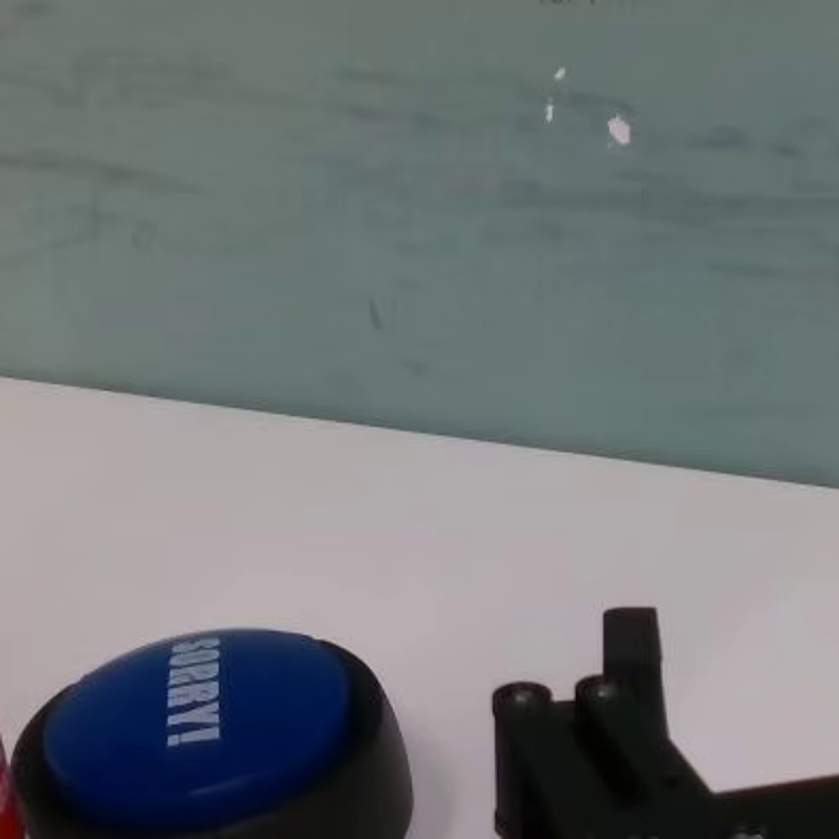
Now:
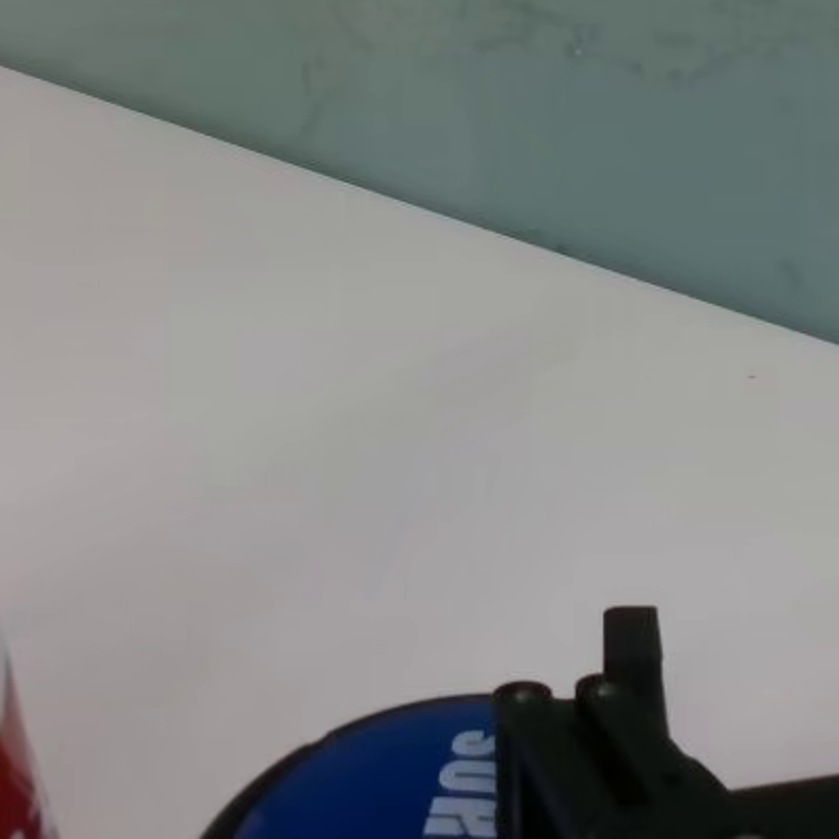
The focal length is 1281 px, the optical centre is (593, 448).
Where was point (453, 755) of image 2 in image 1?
[167, 648]
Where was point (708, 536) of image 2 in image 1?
[305, 555]
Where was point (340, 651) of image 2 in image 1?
[52, 670]
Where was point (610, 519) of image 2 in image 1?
[233, 558]
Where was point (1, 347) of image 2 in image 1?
out of view
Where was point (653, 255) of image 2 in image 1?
[229, 385]
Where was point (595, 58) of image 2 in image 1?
[157, 244]
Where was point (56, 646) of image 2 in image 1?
out of view
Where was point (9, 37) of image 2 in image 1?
out of view
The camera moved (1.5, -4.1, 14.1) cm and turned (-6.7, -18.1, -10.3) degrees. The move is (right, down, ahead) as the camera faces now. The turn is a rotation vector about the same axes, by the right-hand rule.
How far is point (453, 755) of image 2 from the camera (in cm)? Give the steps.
Match in image 1: (167, 648)
Lens distortion: small
Without the rotation = (167, 648) rotated by (6.7, 18.1, 10.3) degrees = (573, 451)
Shift in y = 451 - 755 = -304 px
Pixels from centre = 451 - 448 = 3 px
Depth = (focal length · move down - pixels from centre · move ahead) / shift = (1281 · (-4.1) - 3 · 14.1) / (-304) = (-5252.1 - 42.3) / (-304) = -5294.4 / (-304) = 17.4 cm
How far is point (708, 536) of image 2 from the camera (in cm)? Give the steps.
Match in image 1: (305, 555)
Lens distortion: small
Without the rotation = (305, 555) rotated by (6.7, 18.1, 10.3) degrees = (712, 388)
Shift in y = 388 - 536 = -148 px
Pixels from centre = 388 - 448 = -60 px
Depth = (focal length · move down - pixels from centre · move ahead) / shift = (1281 · (-4.1) - (-60) · 14.1) / (-148) = (-5252.1 - (-846)) / (-148) = -4406.1 / (-148) = 29.8 cm
